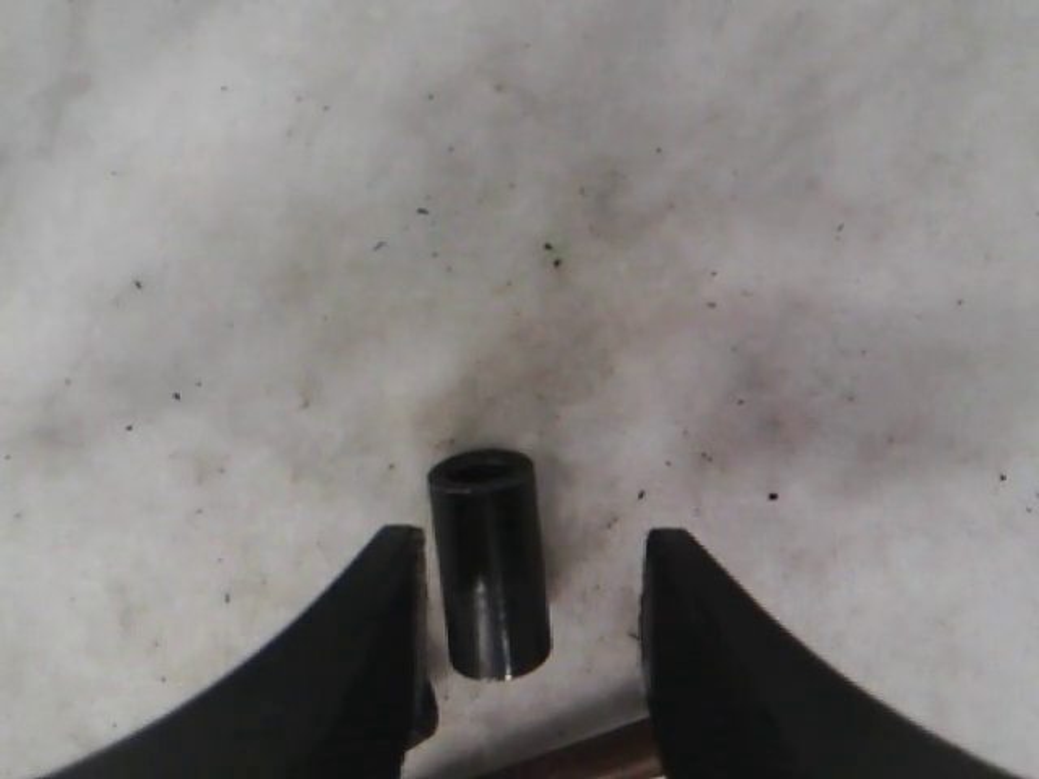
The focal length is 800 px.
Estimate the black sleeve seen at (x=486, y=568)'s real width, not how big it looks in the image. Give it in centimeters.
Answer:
1.8 cm.
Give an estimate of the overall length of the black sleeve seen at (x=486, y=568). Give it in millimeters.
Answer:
39 mm.
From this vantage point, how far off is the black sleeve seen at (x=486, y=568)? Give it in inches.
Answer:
5.2 in.
